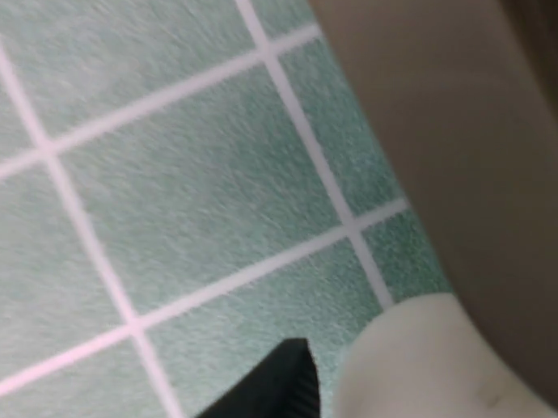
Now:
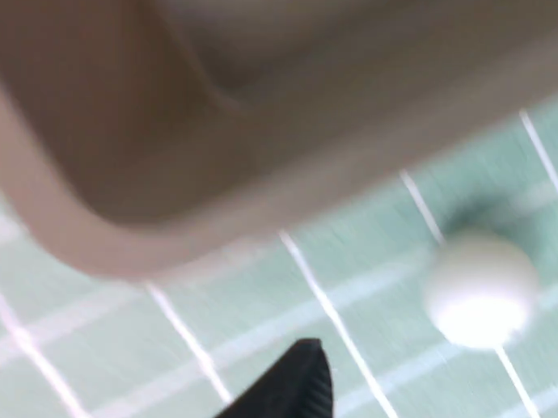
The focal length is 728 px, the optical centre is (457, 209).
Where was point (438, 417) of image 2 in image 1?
out of view
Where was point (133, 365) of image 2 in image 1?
out of view
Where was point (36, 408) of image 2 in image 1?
out of view
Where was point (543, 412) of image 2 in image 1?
out of view
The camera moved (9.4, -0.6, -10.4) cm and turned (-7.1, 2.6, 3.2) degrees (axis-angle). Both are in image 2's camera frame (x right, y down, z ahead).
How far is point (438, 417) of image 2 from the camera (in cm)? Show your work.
Same point in image 1: out of view, so can't triangulate
Depth by eye ~ 28.1 cm
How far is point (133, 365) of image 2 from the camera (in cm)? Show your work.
Same point in image 1: out of view, so can't triangulate
Depth by eye ~ 26.4 cm
